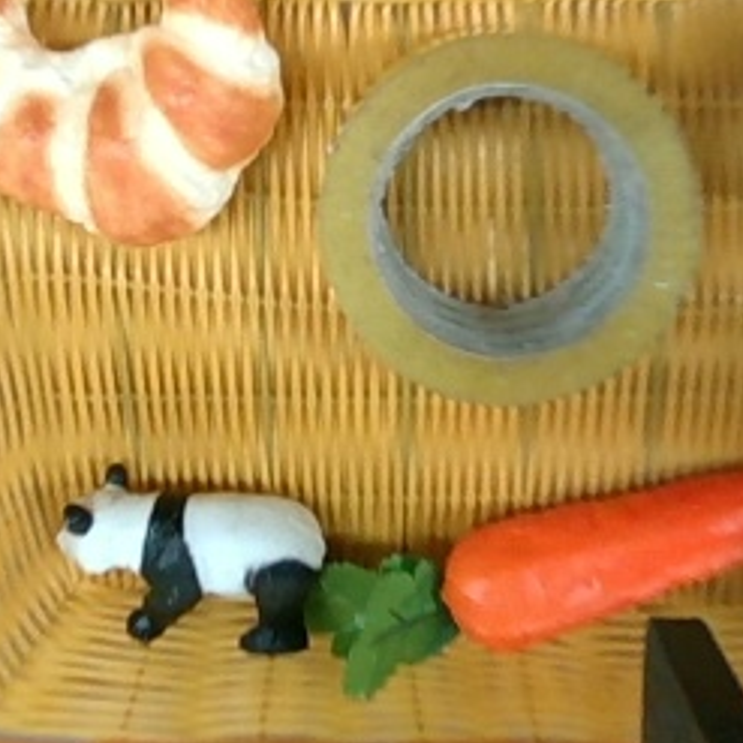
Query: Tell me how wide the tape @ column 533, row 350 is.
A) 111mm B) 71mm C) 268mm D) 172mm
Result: A
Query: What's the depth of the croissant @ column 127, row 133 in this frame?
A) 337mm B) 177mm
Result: A
